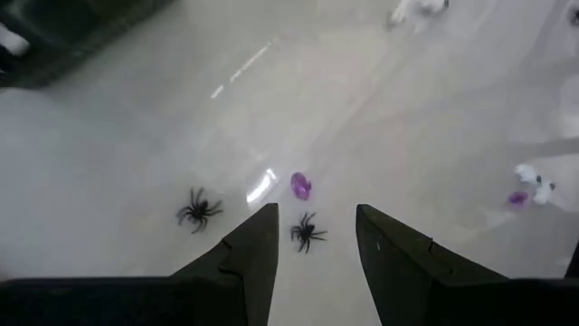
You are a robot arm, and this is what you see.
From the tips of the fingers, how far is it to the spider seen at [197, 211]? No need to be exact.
15 centimeters
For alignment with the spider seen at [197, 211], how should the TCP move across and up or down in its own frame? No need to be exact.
8 centimeters left, then 6 centimeters down
